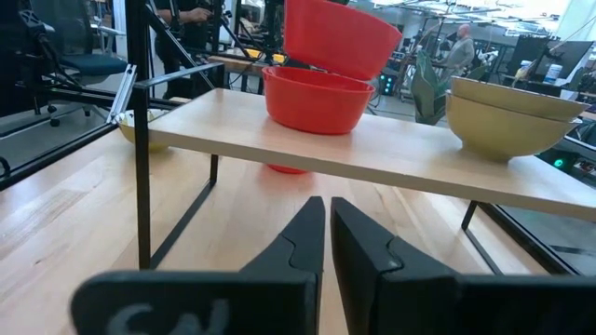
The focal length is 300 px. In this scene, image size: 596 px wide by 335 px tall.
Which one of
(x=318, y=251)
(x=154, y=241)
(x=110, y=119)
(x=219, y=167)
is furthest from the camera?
(x=110, y=119)

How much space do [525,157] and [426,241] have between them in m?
0.16

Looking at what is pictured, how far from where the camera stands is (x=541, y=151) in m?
0.29

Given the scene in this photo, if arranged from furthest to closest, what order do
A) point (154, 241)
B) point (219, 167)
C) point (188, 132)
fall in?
1. point (219, 167)
2. point (154, 241)
3. point (188, 132)

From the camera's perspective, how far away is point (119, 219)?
36.4cm

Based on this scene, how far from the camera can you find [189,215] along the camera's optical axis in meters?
0.39

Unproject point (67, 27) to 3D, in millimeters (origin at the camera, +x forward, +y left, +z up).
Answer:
(2529, 1949, 1190)

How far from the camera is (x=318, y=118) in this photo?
0.29 metres

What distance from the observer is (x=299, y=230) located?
7.8 cm

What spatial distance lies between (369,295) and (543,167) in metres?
0.36

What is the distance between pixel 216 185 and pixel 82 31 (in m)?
3.07

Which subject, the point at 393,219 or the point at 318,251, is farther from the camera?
the point at 393,219

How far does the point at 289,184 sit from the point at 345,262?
43.1cm

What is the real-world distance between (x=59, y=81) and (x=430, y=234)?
0.94 meters

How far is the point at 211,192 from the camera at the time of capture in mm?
453

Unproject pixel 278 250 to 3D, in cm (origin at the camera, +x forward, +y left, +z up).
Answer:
(6.6, 0.4, -1.8)

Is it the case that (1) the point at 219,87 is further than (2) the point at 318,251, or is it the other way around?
(1) the point at 219,87

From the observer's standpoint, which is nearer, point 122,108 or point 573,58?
point 122,108

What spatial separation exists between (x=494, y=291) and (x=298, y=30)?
1.083ft

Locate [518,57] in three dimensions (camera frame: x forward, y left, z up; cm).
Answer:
(292.4, -215.8, 108.5)

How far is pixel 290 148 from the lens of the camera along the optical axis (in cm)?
25.5

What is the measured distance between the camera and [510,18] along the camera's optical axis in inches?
113.25

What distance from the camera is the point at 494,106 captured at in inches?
10.83
